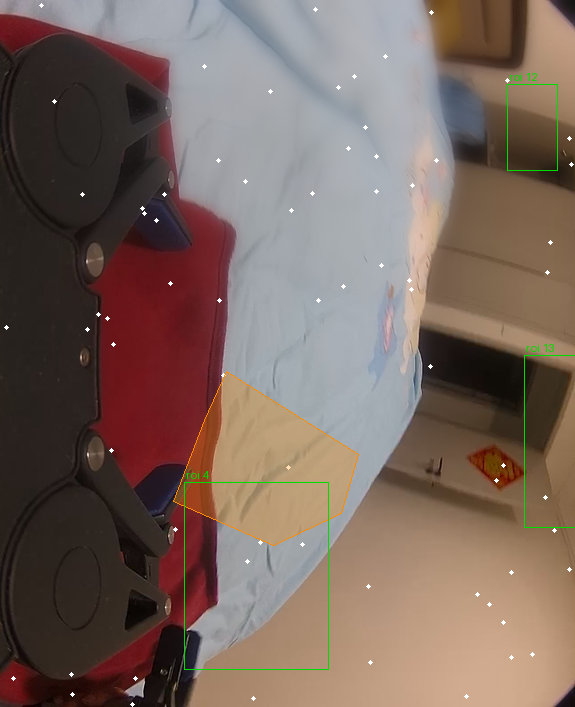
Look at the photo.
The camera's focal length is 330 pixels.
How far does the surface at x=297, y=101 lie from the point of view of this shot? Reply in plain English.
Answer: Around 0.226 m.
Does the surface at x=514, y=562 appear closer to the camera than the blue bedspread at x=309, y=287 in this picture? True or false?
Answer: False.
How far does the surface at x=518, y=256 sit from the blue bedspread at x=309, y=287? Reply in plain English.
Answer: I'd say 2.752 m.
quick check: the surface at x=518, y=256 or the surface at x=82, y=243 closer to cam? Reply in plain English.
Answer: It's the surface at x=82, y=243.
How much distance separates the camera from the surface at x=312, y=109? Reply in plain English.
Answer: 0.250 m, roughly.
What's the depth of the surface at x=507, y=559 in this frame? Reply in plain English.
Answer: Close to 1.527 m.
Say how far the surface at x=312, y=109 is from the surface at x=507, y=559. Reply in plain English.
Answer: Just about 2.667 m.
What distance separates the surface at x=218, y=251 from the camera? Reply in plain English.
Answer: Approximately 0.198 m.
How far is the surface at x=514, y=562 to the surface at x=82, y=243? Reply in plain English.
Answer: roughly 2.707 m
